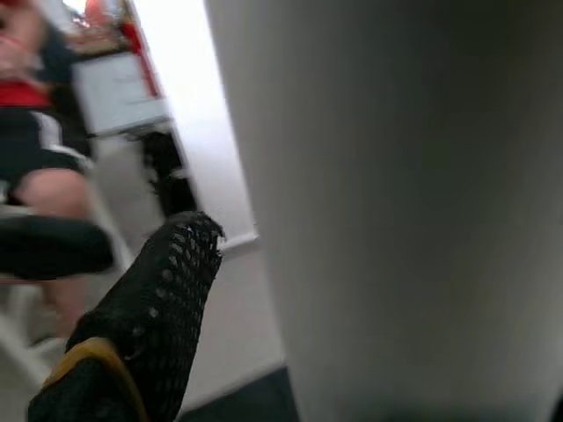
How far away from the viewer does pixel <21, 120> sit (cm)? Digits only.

91.5

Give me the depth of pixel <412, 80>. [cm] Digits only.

8.8

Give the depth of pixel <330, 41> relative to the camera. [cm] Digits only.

9.2

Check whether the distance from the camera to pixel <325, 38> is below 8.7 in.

Yes

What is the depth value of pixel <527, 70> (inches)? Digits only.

3.3

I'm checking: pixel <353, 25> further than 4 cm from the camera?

Yes

